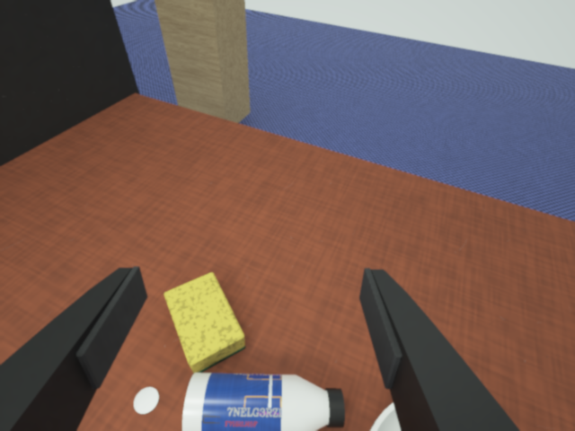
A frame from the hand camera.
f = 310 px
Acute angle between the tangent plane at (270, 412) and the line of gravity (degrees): 67
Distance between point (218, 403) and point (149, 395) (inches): 3.5
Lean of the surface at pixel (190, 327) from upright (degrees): 90
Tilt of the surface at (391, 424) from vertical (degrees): 27
